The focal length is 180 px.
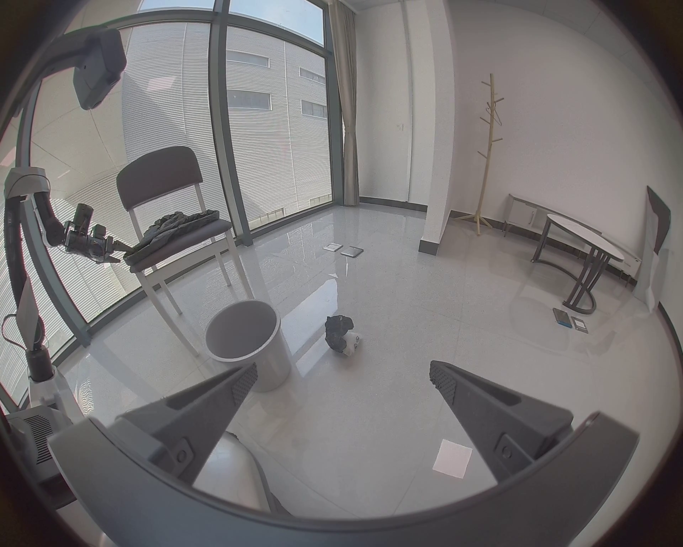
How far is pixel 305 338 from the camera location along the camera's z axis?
27.81 inches

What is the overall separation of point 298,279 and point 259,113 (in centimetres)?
158.9

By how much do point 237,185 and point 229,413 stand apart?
1.574 metres

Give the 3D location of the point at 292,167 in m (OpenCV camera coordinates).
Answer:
(-0.530, -1.157, 1.792)

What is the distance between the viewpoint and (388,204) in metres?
2.401

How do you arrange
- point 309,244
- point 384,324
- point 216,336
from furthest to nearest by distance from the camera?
point 309,244, point 384,324, point 216,336

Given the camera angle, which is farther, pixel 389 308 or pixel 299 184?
pixel 299 184

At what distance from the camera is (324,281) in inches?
40.02

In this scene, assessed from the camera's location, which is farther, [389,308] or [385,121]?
[385,121]

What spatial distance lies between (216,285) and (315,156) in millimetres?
1853

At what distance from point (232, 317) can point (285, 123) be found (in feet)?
6.417

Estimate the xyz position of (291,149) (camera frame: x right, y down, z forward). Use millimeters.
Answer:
(-534, -1325, 1702)

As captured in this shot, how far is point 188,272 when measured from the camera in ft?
3.764

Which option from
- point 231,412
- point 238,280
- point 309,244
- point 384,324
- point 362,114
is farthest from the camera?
point 362,114

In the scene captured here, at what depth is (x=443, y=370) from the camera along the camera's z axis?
8.1 cm

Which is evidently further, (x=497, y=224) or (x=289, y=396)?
(x=497, y=224)

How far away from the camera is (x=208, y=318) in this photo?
0.787m

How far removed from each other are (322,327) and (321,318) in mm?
50

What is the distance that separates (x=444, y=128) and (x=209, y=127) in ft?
5.427

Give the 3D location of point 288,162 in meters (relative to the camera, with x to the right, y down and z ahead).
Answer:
(-0.559, -1.182, 1.727)

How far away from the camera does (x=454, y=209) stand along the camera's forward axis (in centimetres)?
195.7

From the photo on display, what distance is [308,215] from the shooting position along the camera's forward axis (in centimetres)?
211.4

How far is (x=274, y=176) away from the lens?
165.7 cm
